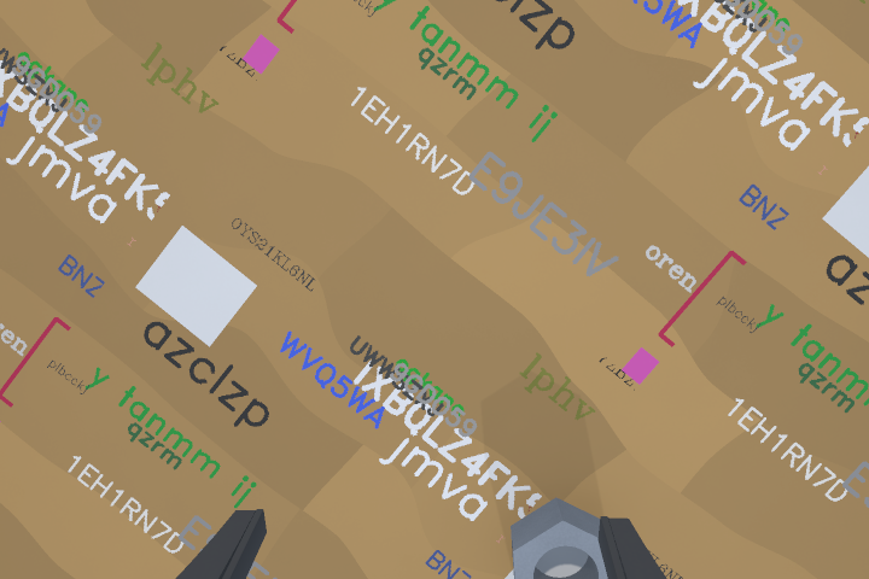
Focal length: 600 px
Relative to the claw's center line in the wrist camera, how far up or down is the nut?
1: down: 5.4 centimeters 2: up: 5.4 centimeters
1
From the wrist camera's point of view, how high or low is the spot at [718, 563] relative to the gripper's aim?
1: up: 7.6 centimeters 2: down: 7.6 centimeters
2
From the wrist camera view, how far is the spot at [51, 309] from the fingertips?
1: 16.5 centimeters 2: 8.5 centimeters 3: 32.2 centimeters
1
After going 10 centimeters forward, am I still short of the nut?
1: Yes 2: No
2
What is the depth gap between the gripper fingertips and the spot at [718, 563], along the approach direction only?
1: 6.9 centimeters 2: 1.8 centimeters 3: 4.4 centimeters 4: 2.8 centimeters
1
